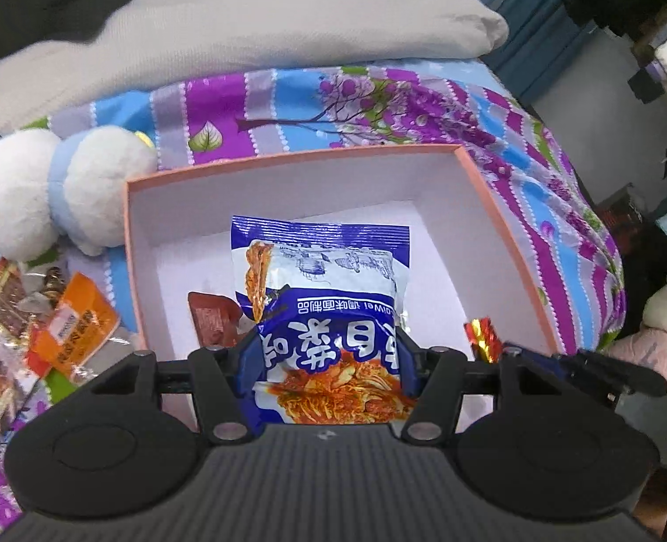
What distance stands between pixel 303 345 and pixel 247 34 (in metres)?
0.445

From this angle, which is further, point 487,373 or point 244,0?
point 244,0

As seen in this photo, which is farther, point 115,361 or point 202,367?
point 115,361

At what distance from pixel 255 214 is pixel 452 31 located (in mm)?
668

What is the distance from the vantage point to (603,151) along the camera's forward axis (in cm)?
148.3

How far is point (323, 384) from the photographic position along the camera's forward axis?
13.4cm

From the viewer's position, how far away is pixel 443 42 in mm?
574

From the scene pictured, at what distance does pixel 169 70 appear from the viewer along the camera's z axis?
321mm

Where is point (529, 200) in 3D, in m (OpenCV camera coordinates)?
(0.361, -0.125, 0.520)

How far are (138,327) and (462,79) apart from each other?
77.3 cm

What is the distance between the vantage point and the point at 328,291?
0.143 metres

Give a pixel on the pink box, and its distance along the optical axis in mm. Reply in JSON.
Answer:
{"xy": [294, 160], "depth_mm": 264}

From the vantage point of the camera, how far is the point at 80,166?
20.6cm

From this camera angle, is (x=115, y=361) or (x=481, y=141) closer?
(x=115, y=361)

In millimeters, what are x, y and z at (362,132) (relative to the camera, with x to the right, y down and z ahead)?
(42, -199, 445)

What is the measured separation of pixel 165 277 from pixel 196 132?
189 mm

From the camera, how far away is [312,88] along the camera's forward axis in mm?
386

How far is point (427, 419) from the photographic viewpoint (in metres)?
0.066
